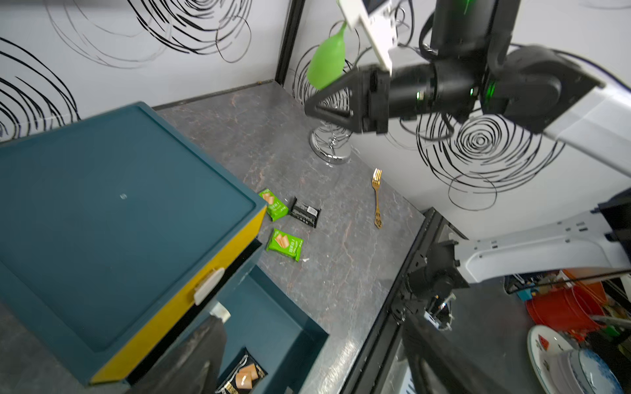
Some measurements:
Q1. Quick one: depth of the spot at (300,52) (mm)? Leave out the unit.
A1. 799

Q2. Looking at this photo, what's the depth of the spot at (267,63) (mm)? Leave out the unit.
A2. 803

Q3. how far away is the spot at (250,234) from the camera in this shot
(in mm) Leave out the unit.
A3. 270

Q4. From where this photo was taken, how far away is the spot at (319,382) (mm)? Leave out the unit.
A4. 374

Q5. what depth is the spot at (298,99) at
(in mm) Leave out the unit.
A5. 896

